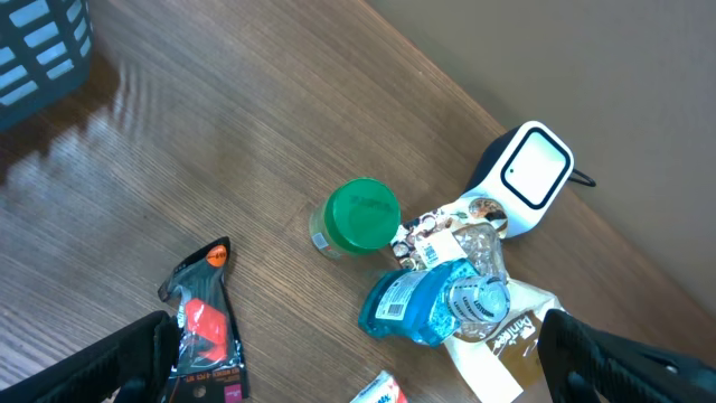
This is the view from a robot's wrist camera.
1. Please state whether the green-lidded jar @ (354, 222) is down or up from the bottle @ (418, 306) in the image frame.
Up
2. which way should the gripper go, right or left, to line up with the bottle @ (418, 306)?
Right
